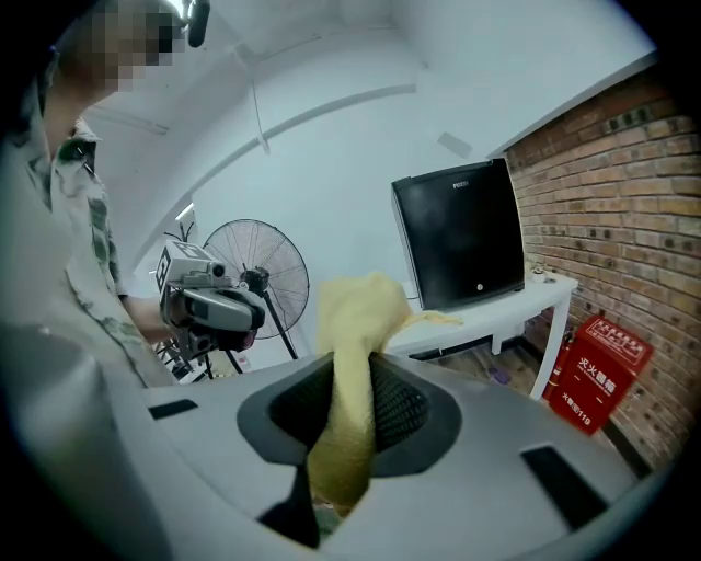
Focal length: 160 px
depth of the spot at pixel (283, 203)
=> The depth is 44.9 in.
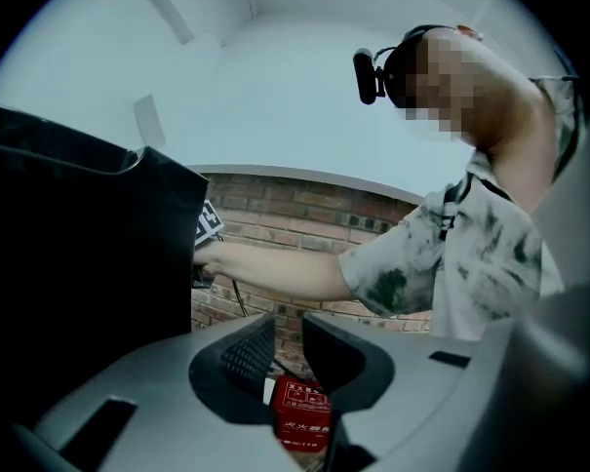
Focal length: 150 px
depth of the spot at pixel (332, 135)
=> The depth is 17.0 in.
